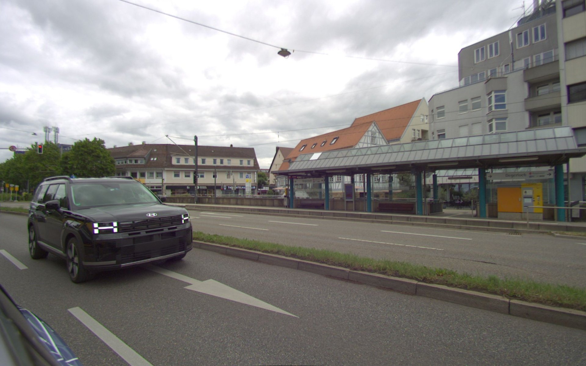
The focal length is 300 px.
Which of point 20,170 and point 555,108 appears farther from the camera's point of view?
point 20,170

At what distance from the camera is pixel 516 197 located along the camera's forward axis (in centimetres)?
1694

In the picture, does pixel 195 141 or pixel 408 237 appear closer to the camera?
pixel 408 237

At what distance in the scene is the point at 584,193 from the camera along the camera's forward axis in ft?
90.8

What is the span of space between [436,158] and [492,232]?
8380mm

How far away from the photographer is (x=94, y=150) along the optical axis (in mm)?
54771

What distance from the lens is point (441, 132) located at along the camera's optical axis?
40.4 meters

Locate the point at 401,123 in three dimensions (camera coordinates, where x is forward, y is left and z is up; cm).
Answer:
(5259, -1954, 989)

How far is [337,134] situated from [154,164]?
39060 mm

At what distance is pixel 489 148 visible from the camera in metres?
18.7

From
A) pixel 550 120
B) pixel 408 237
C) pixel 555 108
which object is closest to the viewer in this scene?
pixel 408 237

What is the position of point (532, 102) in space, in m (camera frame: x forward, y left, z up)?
(29.73, -23.80, 7.60)

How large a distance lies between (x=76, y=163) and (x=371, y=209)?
56789 mm

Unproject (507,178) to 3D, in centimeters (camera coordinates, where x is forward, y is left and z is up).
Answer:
(1722, -1238, 20)

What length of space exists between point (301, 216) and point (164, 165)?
5315 centimetres

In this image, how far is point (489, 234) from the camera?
451 inches

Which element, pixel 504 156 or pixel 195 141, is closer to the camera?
pixel 504 156

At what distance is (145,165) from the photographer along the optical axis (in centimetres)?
6346

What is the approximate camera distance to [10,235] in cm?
1057

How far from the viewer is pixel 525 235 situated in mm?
11250

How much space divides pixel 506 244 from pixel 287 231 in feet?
22.1

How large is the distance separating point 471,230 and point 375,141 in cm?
3313

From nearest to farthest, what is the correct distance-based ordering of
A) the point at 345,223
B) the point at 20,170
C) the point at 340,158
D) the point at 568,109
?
the point at 345,223, the point at 340,158, the point at 568,109, the point at 20,170
